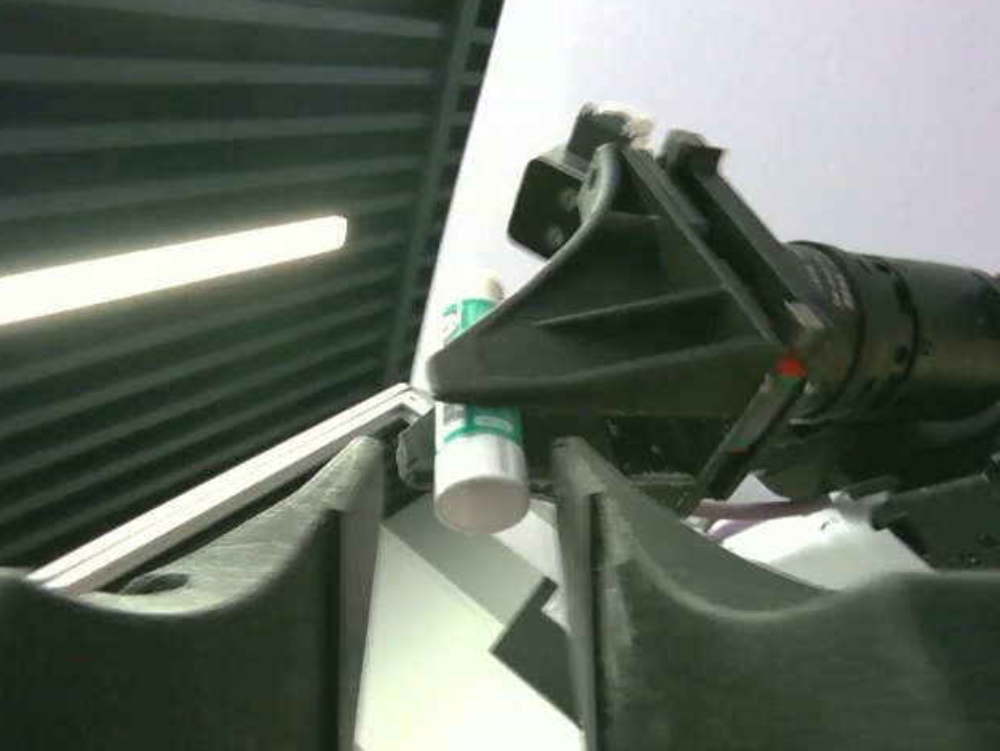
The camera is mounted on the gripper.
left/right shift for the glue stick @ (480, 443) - Right by 0.3 cm.
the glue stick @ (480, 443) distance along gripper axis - 0.6 cm.
